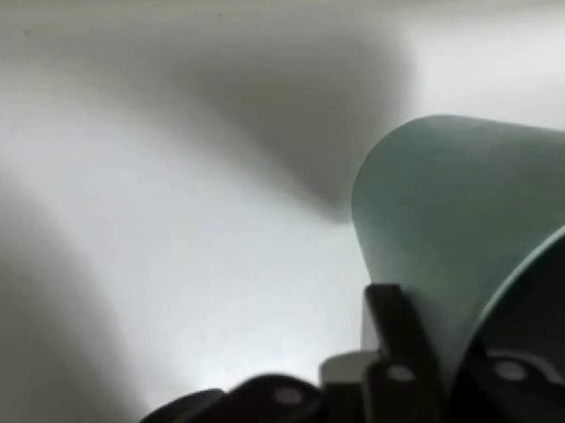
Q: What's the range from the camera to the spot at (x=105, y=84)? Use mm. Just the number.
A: 214
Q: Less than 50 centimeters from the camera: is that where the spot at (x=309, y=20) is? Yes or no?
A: Yes
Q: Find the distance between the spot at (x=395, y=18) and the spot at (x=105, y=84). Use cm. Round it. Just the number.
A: 10
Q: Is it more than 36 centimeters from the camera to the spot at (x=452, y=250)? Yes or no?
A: No
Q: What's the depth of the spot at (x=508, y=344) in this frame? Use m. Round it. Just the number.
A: 0.21
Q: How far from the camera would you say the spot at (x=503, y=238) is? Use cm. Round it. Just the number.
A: 13
